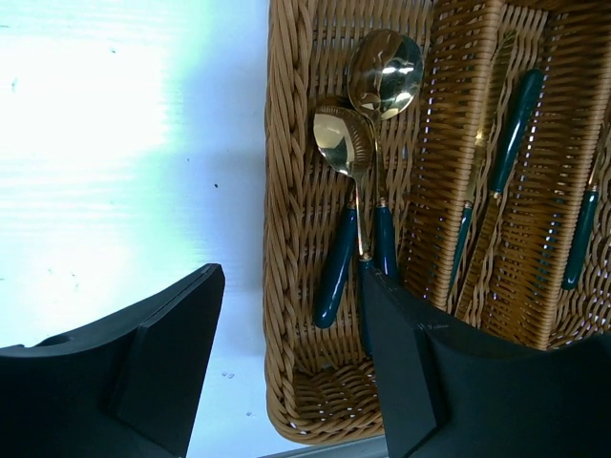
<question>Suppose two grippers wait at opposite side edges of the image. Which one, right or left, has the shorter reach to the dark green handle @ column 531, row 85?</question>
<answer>Right</answer>
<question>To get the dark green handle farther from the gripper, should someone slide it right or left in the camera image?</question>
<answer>Right</answer>
